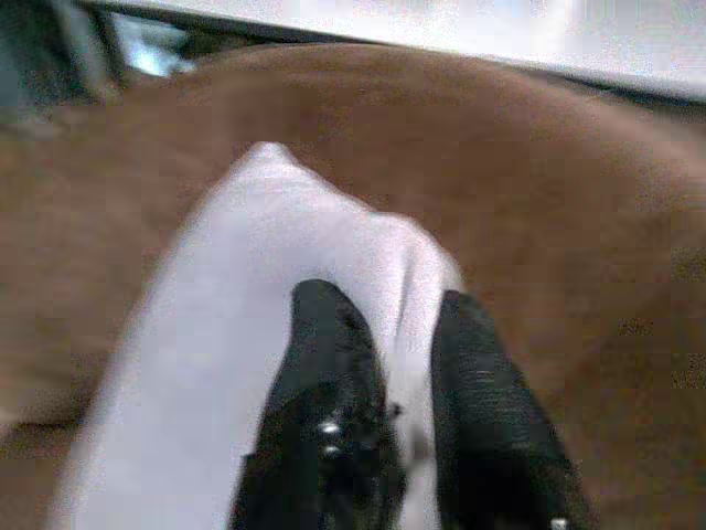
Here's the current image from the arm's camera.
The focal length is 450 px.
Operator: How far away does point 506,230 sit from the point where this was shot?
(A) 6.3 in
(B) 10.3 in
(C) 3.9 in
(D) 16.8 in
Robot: (D)
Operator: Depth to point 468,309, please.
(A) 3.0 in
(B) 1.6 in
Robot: (A)
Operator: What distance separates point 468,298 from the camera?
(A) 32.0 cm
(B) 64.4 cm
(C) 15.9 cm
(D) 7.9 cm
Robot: (D)
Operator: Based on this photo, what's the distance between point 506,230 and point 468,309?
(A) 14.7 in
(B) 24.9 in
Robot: (A)
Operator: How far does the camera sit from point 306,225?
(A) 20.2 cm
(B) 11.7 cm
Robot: (B)
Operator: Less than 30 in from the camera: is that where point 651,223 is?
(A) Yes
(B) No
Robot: (A)
